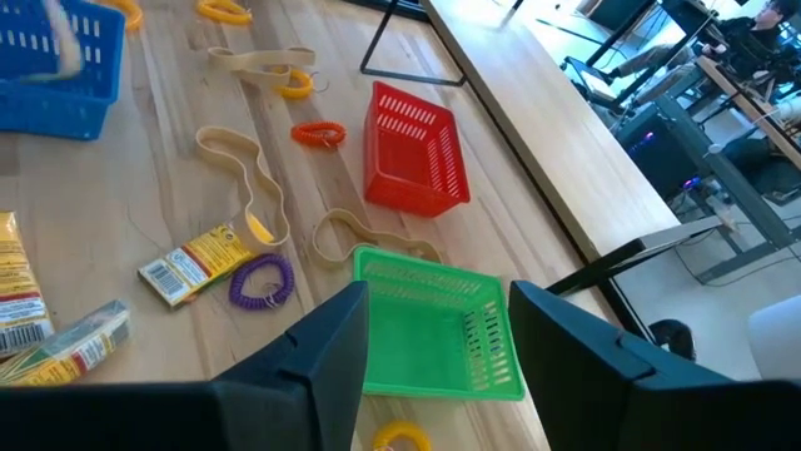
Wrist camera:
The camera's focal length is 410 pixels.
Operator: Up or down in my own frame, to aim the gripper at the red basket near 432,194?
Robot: Shift down.
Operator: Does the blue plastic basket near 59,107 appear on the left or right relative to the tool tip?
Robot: That's left.
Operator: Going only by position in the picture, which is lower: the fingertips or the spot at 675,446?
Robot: In the picture, the spot at 675,446 appears lower than the fingertips.
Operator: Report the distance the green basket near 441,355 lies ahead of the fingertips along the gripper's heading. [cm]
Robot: Close to 21.7 centimeters.
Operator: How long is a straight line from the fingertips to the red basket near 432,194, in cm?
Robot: approx 32.4 centimeters
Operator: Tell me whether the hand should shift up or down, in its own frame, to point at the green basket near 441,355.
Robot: The gripper should go down.
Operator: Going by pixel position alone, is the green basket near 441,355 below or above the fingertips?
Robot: In the picture, the green basket near 441,355 is below the fingertips.
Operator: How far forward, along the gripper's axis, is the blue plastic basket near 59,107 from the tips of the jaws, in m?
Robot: Close to 0.203 meters.
